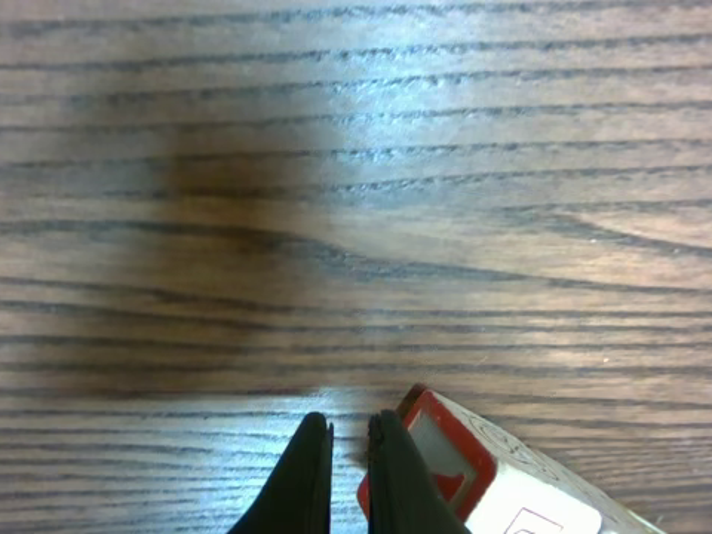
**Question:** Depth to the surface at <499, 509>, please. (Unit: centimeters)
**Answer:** 8.8 centimeters.

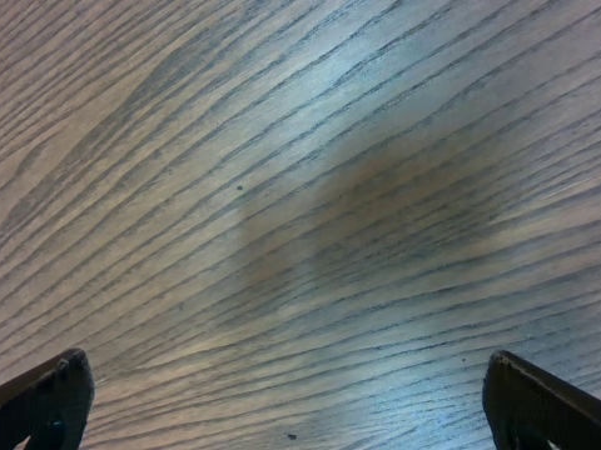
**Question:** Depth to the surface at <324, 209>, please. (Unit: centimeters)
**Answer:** 16.8 centimeters.

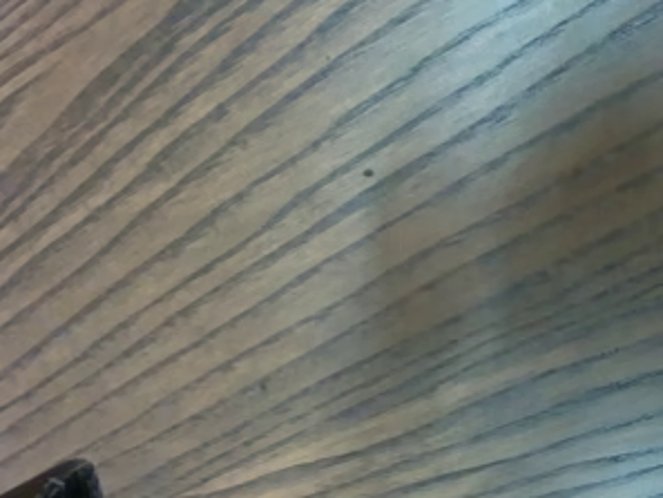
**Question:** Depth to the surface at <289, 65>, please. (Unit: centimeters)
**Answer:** 17.5 centimeters.

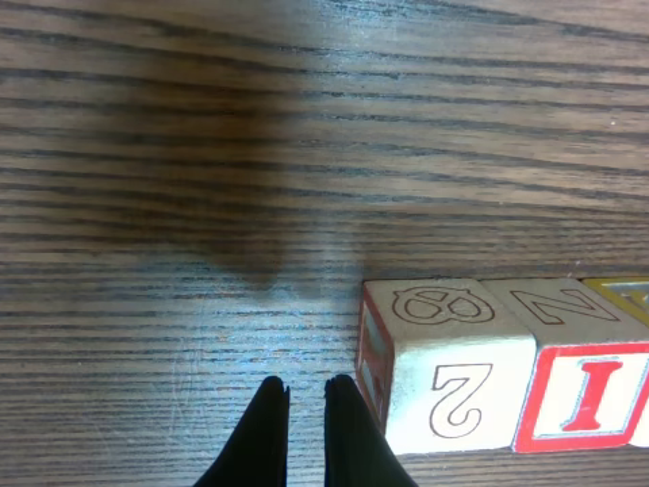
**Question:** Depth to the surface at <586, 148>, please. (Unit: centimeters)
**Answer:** 11.0 centimeters.

